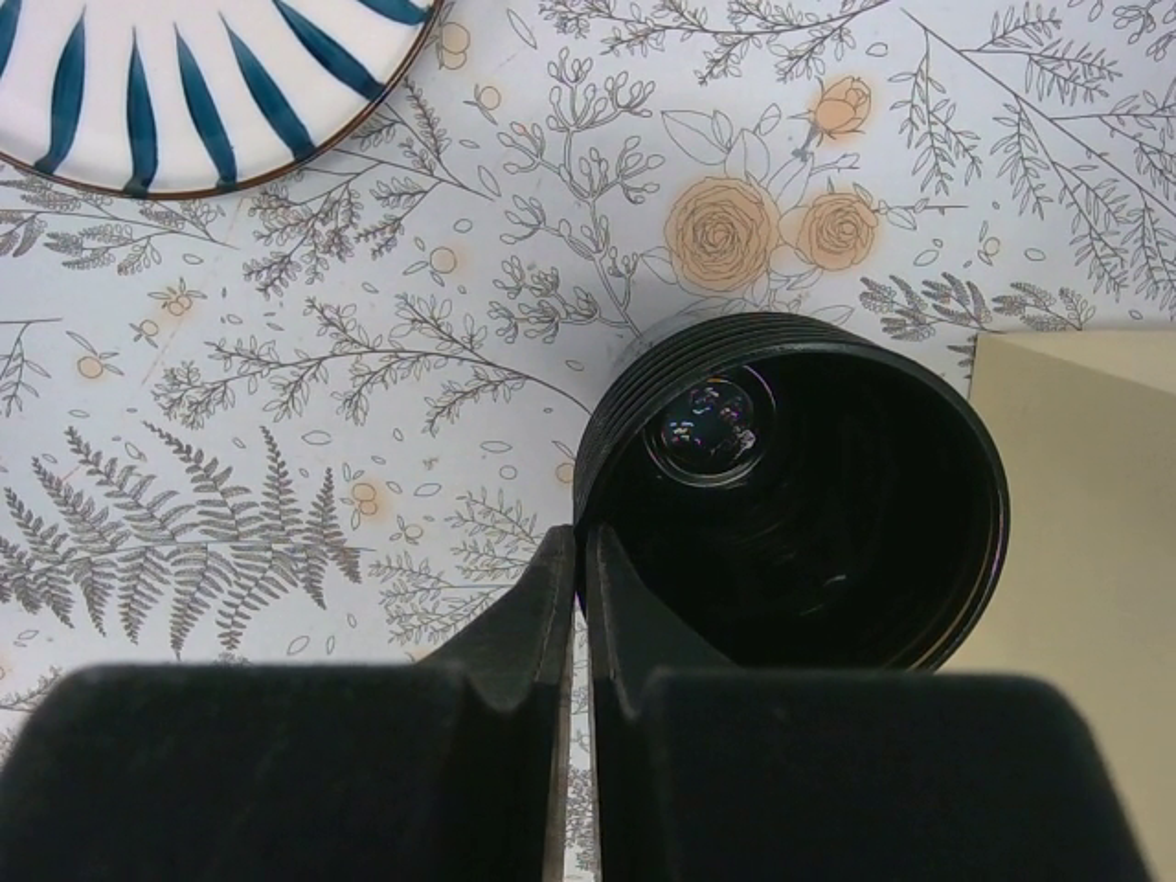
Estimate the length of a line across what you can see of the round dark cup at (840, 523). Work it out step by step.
Physical size ~ 9.5 cm
Endpoints: (643, 355), (967, 632)
Size in pixels = sqrt((967 - 643)**2 + (632 - 355)**2) = 426 px
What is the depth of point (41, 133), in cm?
22.4
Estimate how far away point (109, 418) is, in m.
0.27
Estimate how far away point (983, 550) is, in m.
0.16
